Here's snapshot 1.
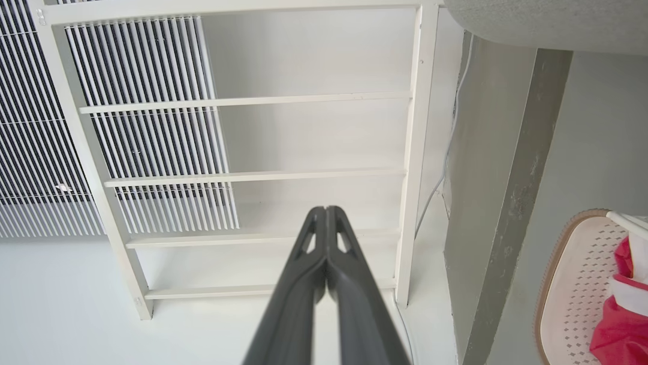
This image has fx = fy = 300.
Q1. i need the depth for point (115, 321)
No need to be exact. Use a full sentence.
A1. Seen from the camera, point (115, 321) lies at a depth of 94 cm.

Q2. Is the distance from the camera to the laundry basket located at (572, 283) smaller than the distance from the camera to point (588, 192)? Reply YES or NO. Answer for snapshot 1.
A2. YES.

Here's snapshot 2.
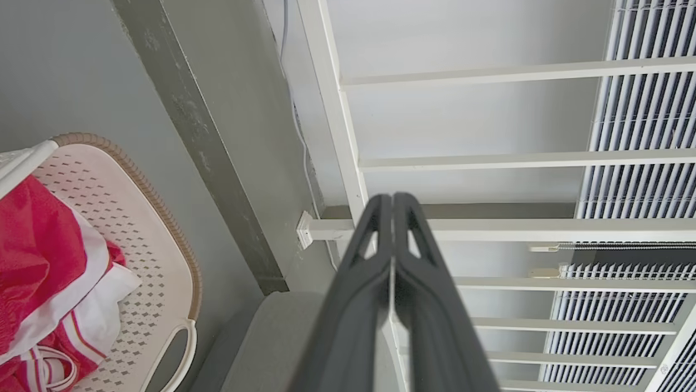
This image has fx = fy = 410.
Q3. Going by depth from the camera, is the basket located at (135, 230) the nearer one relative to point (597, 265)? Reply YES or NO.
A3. YES.

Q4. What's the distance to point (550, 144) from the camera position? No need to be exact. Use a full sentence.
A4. Point (550, 144) sits 100 cm from the camera.

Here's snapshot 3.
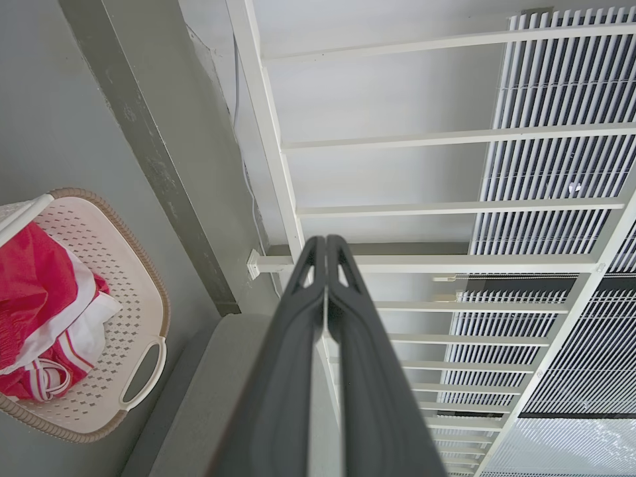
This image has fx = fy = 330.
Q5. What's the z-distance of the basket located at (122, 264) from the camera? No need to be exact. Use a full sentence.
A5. The depth at the basket located at (122, 264) is 47 cm.

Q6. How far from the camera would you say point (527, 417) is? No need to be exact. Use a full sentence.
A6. Point (527, 417) appears at a camera distance of 151 cm.

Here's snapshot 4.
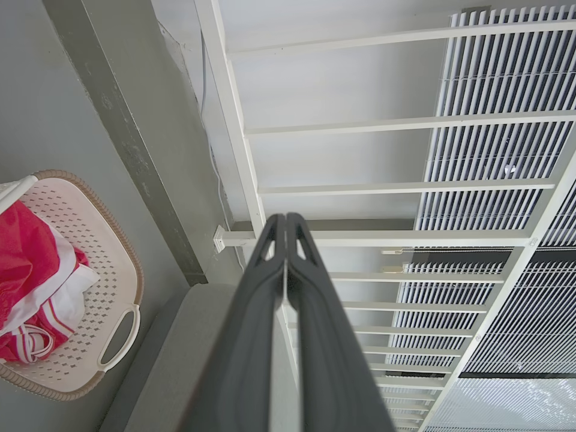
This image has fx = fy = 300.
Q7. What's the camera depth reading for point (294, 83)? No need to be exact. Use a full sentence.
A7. The distance from the camera to point (294, 83) is 88 cm.

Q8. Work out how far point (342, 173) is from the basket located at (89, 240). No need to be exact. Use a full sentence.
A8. A string stretched from point (342, 173) to the basket located at (89, 240) would measure 83 cm.

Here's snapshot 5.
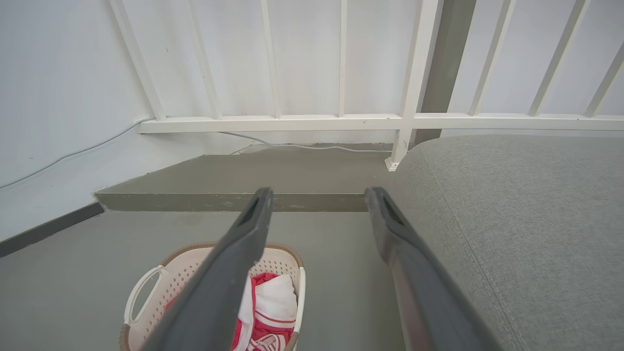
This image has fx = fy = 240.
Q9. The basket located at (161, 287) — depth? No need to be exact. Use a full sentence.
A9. The camera sees the basket located at (161, 287) at a depth of 44 cm.

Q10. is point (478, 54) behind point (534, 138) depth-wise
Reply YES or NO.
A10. YES.

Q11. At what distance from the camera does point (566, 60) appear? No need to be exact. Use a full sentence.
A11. The distance between the lens and point (566, 60) is 65 cm.

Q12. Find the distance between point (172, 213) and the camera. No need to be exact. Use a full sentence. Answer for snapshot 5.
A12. The depth of point (172, 213) is 77 cm.

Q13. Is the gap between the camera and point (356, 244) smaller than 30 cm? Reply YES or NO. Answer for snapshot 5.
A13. NO.

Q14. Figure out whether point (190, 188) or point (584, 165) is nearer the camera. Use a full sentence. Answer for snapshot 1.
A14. Comparing point (584, 165) and point (190, 188), the smaller distance from the camera belongs to point (584, 165).

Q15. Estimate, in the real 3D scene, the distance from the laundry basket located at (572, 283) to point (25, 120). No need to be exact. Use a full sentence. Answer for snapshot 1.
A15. The distance of the laundry basket located at (572, 283) from point (25, 120) is about 141 cm.

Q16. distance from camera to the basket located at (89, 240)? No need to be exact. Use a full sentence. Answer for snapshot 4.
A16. The camera sees the basket located at (89, 240) at a depth of 46 cm.

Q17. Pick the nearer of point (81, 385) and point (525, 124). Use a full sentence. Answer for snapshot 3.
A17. In the depth comparison of point (81, 385) and point (525, 124), the closer one is point (81, 385).

